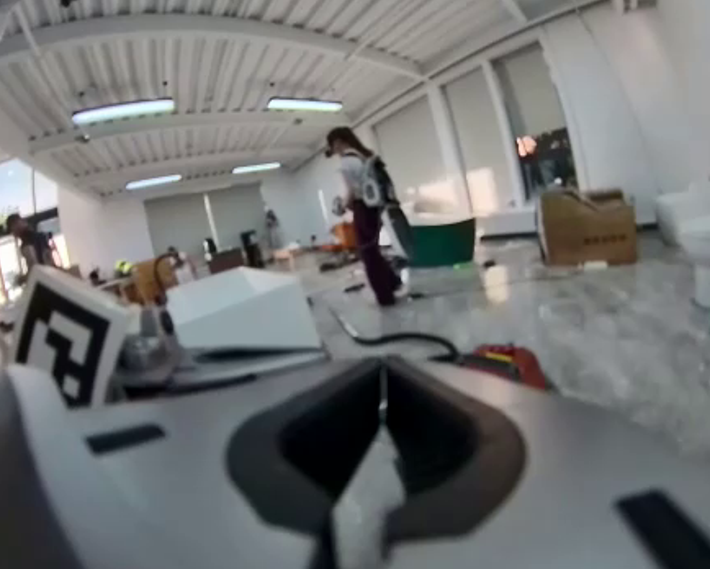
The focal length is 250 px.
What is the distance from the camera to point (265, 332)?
1.18 m

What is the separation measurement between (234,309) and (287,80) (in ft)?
11.28

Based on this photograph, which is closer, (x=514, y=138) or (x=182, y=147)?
(x=514, y=138)

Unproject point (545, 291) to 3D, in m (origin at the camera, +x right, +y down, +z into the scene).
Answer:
(1.353, 0.101, 1.477)

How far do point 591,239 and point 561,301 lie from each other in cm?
76.3

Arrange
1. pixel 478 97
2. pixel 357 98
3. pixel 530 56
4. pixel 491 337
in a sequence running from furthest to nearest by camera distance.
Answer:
pixel 357 98
pixel 478 97
pixel 530 56
pixel 491 337

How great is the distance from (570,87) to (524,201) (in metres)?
1.63

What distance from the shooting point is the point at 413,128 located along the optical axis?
3.75 meters

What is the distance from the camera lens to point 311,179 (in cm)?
645.1

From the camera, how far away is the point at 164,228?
20.214ft

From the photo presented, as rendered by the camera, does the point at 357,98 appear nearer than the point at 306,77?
No

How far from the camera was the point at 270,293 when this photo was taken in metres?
1.19

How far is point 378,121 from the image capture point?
426.7 centimetres

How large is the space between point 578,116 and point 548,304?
2.48 meters

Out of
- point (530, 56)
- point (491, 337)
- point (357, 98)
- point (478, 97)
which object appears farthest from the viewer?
point (357, 98)

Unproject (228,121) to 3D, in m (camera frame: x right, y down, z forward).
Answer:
(-2.112, -2.497, 3.199)

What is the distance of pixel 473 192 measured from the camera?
3.39 metres

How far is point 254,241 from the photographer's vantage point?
22.095 ft

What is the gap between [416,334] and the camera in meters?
1.46

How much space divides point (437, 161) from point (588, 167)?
234.4 cm

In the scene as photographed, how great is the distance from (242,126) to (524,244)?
5.15 metres

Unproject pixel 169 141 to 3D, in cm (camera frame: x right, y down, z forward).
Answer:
(-357.6, -248.6, 357.1)
